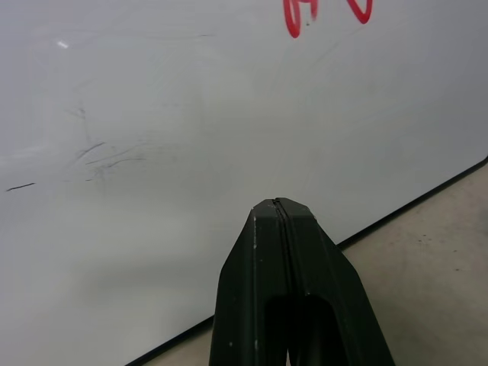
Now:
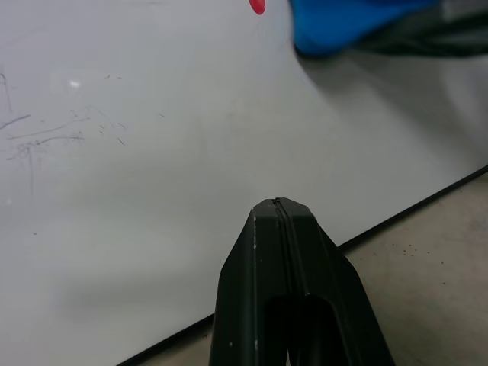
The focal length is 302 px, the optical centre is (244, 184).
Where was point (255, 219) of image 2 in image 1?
on the gripper
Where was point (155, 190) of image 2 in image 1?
[199, 192]
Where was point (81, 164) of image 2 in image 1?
[136, 171]
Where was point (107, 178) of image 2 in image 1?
[158, 183]
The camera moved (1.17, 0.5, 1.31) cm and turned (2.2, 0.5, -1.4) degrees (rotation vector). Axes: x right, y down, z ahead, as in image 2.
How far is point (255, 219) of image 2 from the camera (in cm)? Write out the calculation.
Same point in image 1: it moves with the camera, so can't triangulate
Depth by eye: about 7.8 cm
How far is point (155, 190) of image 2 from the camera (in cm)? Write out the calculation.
Same point in image 1: (199, 192)
Lens distortion: small
Without the rotation = (199, 192) rotated by (-2.2, -0.5, 1.4) degrees = (196, 203)
Shift in x = 196 - 155 = 41 px
Pixels from centre = 196 - 244 = -48 px
Depth = (focal length * move right - pixels from centre * move ahead) / shift = (302 * 1.17 - (-48) * 1.31) / 41 = (353.34 - (-62.88)) / 41 = 416.22 / 41 = 10.2 cm
